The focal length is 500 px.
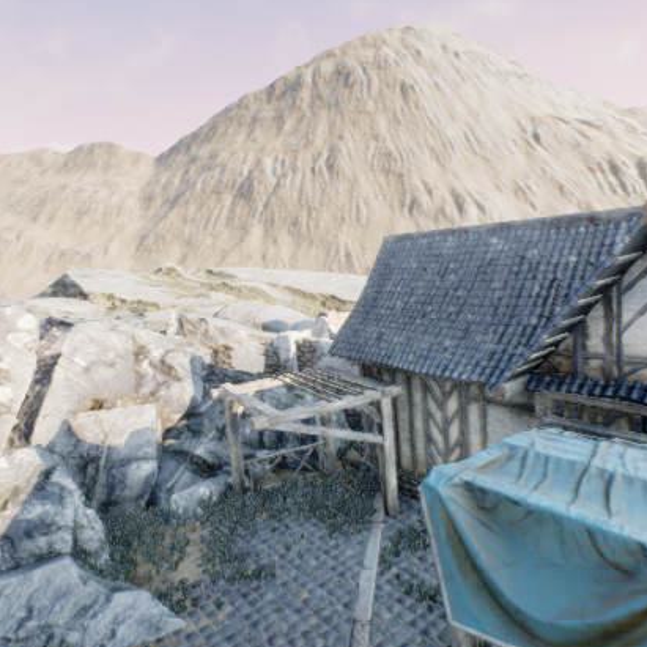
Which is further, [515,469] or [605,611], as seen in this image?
[515,469]

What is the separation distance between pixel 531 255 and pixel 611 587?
7341 mm

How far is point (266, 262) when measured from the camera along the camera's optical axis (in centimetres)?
6479

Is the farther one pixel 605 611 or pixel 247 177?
pixel 247 177

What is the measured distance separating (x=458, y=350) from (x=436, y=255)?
10.2ft

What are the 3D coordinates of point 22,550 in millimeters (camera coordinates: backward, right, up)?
(-9647, -6064, -4551)

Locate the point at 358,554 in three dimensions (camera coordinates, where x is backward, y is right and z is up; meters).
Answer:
(-10.51, 0.67, -4.73)

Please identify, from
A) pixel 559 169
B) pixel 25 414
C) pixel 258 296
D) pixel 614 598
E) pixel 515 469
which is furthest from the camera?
pixel 559 169

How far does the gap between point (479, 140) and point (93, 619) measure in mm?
79492

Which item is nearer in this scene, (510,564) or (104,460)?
(510,564)

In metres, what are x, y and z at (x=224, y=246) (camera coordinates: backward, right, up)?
(-69.81, -14.17, 10.97)

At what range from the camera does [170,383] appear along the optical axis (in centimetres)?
1661

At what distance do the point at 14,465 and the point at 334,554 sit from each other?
24.4 feet

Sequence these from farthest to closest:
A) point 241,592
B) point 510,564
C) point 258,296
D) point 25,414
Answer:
point 258,296
point 25,414
point 241,592
point 510,564

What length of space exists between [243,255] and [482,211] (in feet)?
101

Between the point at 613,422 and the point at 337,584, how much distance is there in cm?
558

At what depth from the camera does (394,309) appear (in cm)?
1319

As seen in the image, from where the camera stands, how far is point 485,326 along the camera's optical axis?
11141mm

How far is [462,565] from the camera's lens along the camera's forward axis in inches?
261

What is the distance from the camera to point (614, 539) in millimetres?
5397

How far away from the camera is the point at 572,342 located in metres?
9.14

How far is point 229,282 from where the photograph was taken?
2937 cm

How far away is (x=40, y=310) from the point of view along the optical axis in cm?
2261
